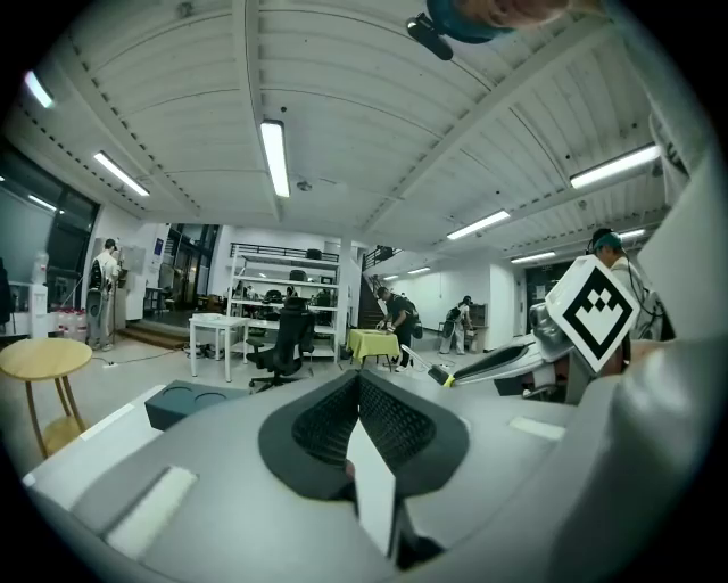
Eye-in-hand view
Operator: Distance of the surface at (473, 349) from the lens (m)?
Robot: Roughly 3.920 meters from the viewpoint.
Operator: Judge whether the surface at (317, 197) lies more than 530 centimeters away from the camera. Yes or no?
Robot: no
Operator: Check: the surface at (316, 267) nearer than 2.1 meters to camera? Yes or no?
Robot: no
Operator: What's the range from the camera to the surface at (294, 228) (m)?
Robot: 3.476 meters from the camera.
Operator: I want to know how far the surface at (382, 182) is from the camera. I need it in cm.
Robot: It's 226.7 centimeters away.
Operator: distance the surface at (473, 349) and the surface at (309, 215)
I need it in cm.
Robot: Best guess: 514.8 centimeters.
